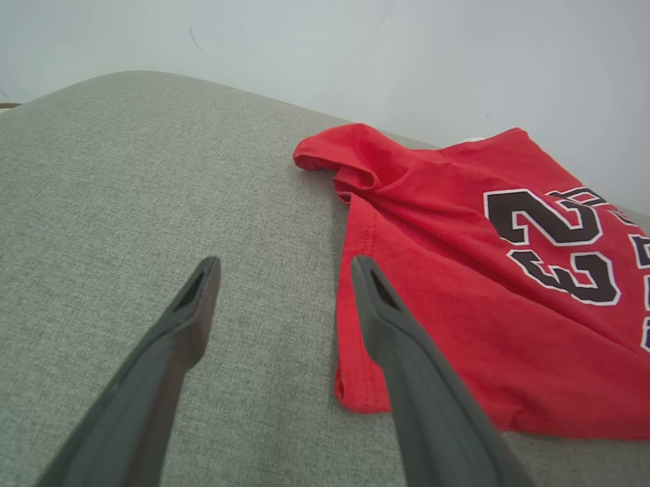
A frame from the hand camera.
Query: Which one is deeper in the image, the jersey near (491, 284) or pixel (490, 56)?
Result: Probably pixel (490, 56).
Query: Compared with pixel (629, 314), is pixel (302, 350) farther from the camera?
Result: Nope.
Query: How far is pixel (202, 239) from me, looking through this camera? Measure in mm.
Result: 187mm.
